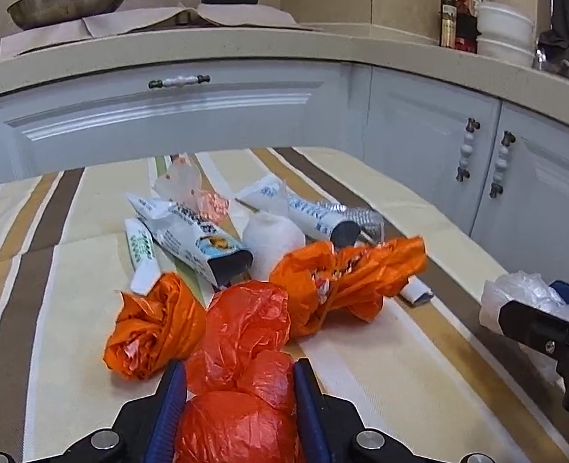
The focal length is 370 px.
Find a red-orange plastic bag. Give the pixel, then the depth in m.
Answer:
(235,456), 0.080 m

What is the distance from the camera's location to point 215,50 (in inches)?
25.61

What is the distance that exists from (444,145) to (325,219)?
51.4 centimetres

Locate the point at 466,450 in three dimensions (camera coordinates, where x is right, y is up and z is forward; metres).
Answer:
(0.089, -0.097, 0.137)

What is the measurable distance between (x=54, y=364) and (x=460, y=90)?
0.702 m

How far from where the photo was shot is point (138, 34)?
22.24 inches

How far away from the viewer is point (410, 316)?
219 millimetres

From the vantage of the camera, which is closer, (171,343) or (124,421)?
(124,421)

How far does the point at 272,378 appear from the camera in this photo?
0.356 ft

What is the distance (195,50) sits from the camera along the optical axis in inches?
24.90

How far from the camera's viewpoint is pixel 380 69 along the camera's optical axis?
2.485 feet

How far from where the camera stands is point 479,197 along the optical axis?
2.018 feet

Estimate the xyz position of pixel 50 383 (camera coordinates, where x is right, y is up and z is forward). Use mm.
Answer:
(-119, -76, 151)

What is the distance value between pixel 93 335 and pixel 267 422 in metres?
0.142

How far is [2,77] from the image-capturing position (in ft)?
1.535

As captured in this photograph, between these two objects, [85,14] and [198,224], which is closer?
[198,224]

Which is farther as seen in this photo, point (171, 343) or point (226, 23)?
point (226, 23)

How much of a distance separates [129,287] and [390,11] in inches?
39.79
